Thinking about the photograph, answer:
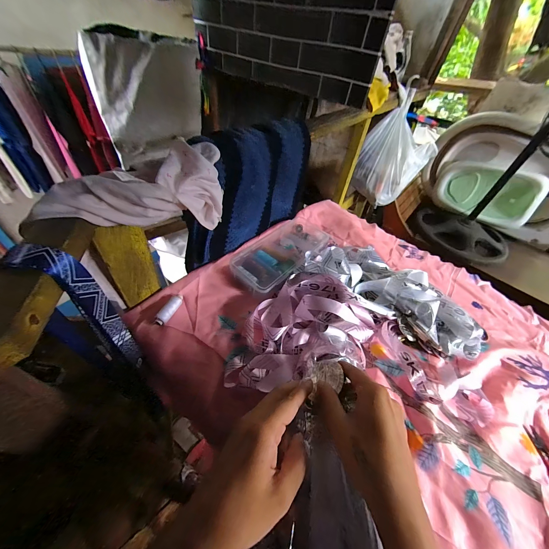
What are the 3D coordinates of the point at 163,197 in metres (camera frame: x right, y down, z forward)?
(-0.131, -0.091, 0.283)

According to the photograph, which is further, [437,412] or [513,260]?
[513,260]

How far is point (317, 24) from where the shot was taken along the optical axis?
687 mm

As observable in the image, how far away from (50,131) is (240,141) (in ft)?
6.205

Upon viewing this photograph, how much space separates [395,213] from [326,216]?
2.663 ft

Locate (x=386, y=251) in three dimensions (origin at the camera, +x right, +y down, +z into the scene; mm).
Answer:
(303, -63, 648)

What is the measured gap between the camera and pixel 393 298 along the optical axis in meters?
0.499

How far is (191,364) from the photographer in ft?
1.262

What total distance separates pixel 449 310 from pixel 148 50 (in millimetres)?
1180

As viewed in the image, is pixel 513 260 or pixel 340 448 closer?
pixel 340 448

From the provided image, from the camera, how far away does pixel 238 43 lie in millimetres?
846

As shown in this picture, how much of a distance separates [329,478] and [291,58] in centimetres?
104.5

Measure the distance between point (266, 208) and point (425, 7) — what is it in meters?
1.576

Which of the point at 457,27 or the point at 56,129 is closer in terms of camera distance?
the point at 457,27

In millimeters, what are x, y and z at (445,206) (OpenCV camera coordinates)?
(1014, -403, 1419)

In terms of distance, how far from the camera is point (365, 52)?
26.46 inches

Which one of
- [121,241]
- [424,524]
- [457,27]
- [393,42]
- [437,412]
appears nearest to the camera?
[424,524]

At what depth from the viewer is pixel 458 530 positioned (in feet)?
0.951

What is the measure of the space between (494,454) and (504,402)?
92 mm

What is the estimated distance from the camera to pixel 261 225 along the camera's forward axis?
54.4 cm

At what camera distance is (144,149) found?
971mm

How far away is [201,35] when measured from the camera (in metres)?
0.898

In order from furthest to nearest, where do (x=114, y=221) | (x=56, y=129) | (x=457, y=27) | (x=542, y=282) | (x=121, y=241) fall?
(x=56, y=129), (x=542, y=282), (x=457, y=27), (x=121, y=241), (x=114, y=221)
